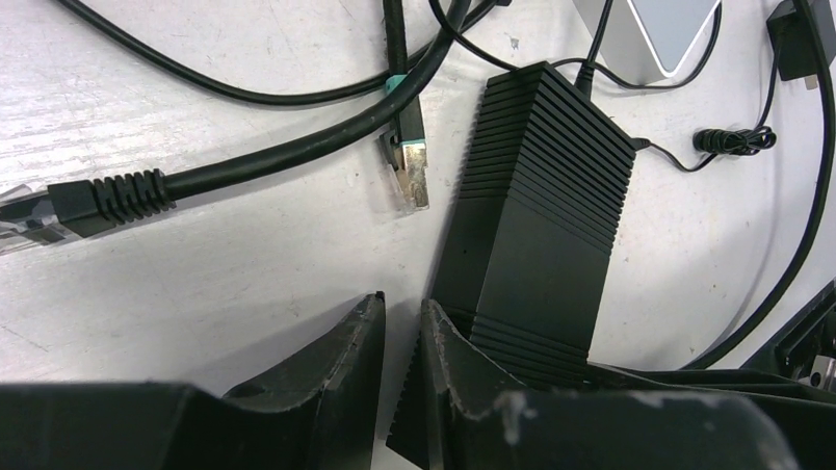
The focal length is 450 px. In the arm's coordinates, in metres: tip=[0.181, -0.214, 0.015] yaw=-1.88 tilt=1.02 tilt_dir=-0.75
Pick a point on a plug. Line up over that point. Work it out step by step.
Plug: pixel (787, 28)
Going straight down, the gripper lands at: (389, 303)
Gap right in the picture ≈ 0.304 m
Gap up in the picture ≈ 0.173 m
Picture right, in the arm's axes = (cos(yaw), sin(yaw)) = (cos(-1.88), sin(-1.88)) = (-0.304, -0.953)
Picture up, in the arm's axes = (-sin(yaw), cos(yaw)) = (0.953, -0.304)
Move = gap right × picture right + gap up × picture up = 0.304 × (-0.304, -0.953) + 0.173 × (0.953, -0.304) = (0.072, -0.342) m
New position = tip + move = (0.181, -0.214) + (0.072, -0.342) = (0.253, -0.556) m
Length of the move = √(0.072² + (-0.342)²) = 0.349 m
Lined up already (within 0.02 m)? 0.349 ≥ 0.02, so no
